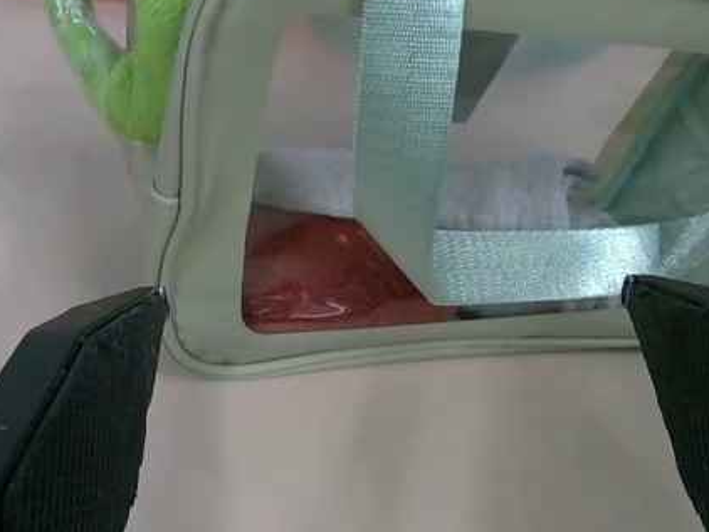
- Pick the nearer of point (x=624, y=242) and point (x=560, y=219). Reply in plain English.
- Point (x=624, y=242) is in front.
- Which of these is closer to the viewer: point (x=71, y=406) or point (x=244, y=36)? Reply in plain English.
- Should be point (x=71, y=406).
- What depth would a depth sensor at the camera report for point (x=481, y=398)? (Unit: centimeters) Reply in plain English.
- Point (x=481, y=398) sits about 26cm away.
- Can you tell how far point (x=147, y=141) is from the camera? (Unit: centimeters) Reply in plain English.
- I'd say 18cm.
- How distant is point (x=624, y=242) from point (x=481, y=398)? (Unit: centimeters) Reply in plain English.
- About 8cm apart.
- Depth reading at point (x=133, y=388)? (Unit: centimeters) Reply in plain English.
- 9cm or so.
